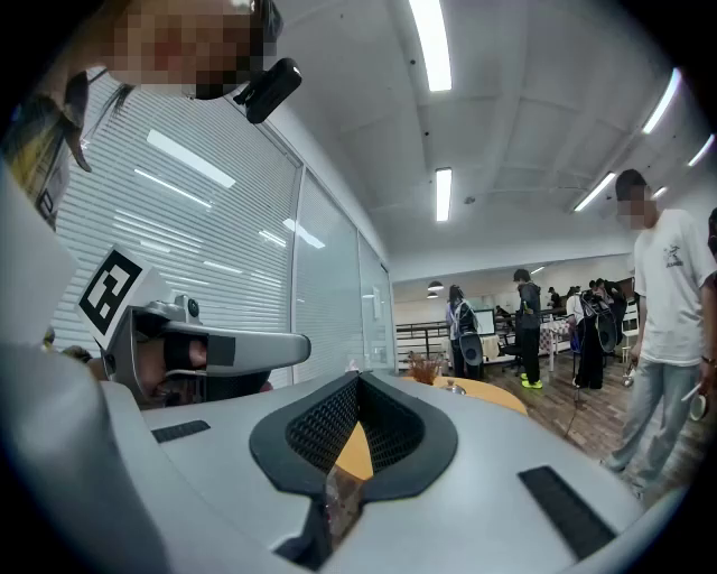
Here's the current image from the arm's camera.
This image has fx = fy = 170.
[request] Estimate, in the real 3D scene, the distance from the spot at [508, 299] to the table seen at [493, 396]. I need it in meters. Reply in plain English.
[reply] The distance is about 7.70 meters.
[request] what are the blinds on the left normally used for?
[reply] blocking light and giving privacy
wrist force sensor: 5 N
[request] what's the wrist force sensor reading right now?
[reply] the wrist force sensor reads 5 N.
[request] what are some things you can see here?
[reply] people, a round table, window blinds, ceiling lights, a gripper
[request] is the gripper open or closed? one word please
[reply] open
